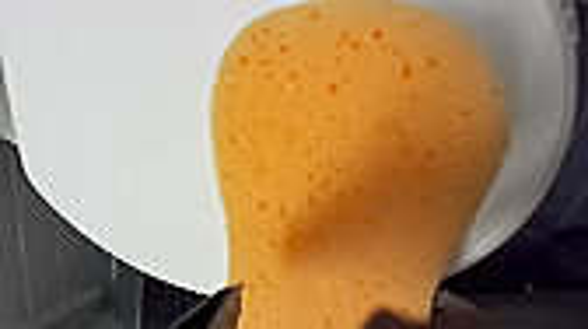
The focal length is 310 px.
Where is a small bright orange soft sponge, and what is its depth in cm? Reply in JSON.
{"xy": [358, 127], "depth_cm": 11.1}
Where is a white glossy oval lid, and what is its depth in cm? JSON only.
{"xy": [110, 61], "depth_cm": 24.7}
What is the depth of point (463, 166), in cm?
10.2
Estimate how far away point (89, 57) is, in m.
0.26
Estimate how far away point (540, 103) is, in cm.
14.1
